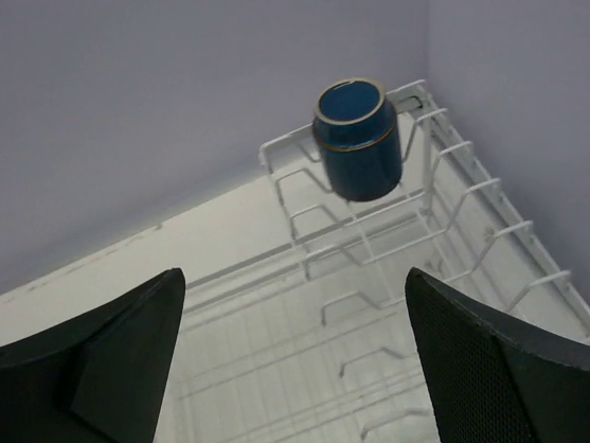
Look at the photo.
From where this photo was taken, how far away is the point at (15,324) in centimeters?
64.5
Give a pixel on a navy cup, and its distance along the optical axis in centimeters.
(358,140), 29.0 centimeters
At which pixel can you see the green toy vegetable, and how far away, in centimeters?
no green toy vegetable in this image
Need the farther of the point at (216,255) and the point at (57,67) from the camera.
point at (216,255)
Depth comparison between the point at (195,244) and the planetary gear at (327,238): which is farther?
not in the image
